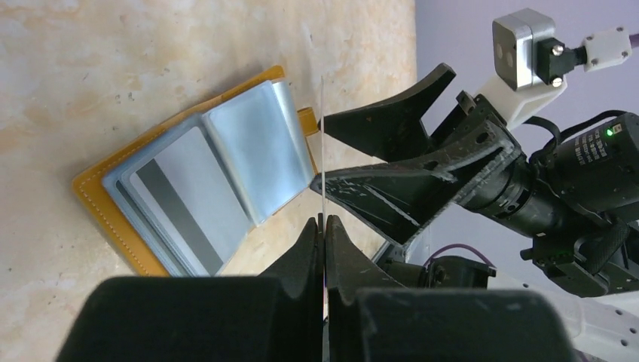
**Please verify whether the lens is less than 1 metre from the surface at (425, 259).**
Yes.

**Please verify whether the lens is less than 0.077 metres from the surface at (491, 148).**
No.

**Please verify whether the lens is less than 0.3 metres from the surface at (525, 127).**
No.

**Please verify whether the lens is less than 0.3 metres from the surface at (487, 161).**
Yes.

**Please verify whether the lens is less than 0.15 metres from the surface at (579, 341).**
No.

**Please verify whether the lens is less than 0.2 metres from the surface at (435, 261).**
No.

